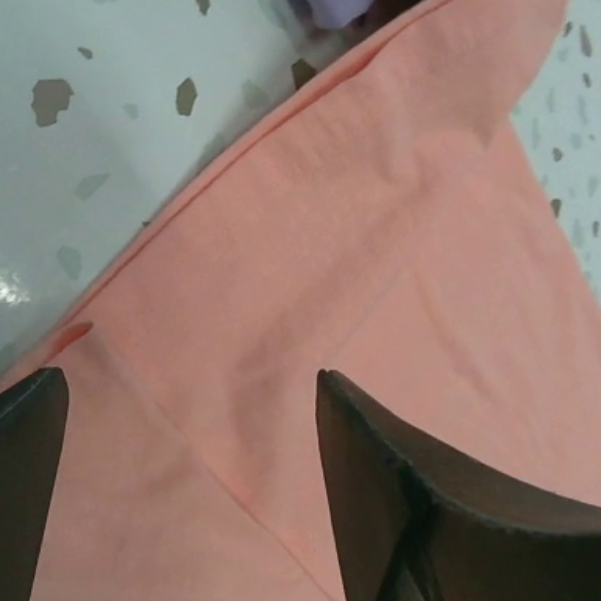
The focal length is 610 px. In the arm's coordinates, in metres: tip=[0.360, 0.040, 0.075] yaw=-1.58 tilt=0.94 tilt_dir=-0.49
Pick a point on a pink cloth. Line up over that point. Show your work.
Pink cloth: at (373, 238)
Where the gripper would land: (91, 349)
Error right in the picture ≈ 0.122 m
Error up in the picture ≈ 0.039 m
Picture right, in the arm's axes = (cos(yaw), sin(yaw)) = (cos(-1.58), sin(-1.58)) = (-0.009, -1.000)
Picture up, in the arm's axes = (-sin(yaw), cos(yaw)) = (1.000, -0.009)
Move = error right × picture right + error up × picture up = 0.122 × (-0.009, -1.000) + 0.039 × (1.000, -0.009) = (0.038, -0.122) m
Target = tip + move = (0.360, 0.040) + (0.038, -0.122) = (0.398, -0.082) m
Length of the move = √(0.038² + (-0.122)²) = 0.128 m
Lined up to begin with (within 0.02 m)? 0.128 ≥ 0.02, so no
